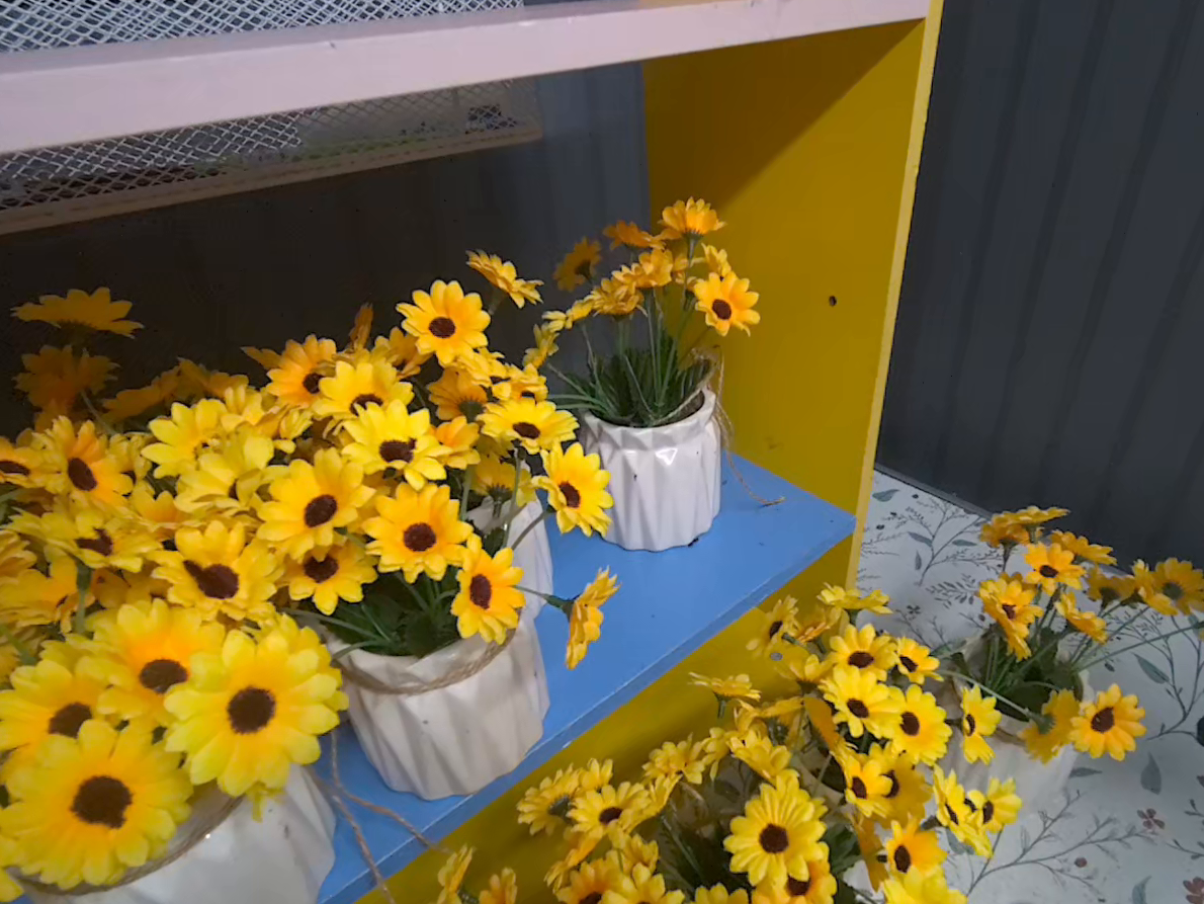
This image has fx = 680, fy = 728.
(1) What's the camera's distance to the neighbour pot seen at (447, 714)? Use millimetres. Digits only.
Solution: 278
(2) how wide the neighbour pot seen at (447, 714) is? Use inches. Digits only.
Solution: 3.3
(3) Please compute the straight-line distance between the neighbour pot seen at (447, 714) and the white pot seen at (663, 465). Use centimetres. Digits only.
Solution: 19.0
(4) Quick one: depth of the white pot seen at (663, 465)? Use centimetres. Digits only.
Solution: 40.4
